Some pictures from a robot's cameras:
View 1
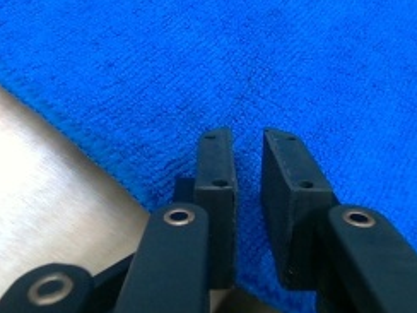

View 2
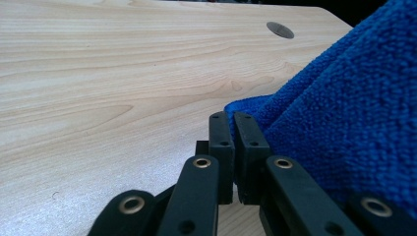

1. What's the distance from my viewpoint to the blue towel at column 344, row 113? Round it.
Approximately 0.10 m
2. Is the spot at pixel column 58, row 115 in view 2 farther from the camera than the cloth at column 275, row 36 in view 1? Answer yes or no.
No
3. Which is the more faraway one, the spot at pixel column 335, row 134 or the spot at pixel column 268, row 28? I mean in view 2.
The spot at pixel column 268, row 28
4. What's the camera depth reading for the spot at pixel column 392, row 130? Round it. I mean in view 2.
Approximately 0.08 m
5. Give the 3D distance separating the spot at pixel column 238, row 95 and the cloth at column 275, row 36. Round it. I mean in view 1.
Approximately 0.04 m
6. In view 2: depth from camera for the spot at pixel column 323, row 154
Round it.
Approximately 0.08 m
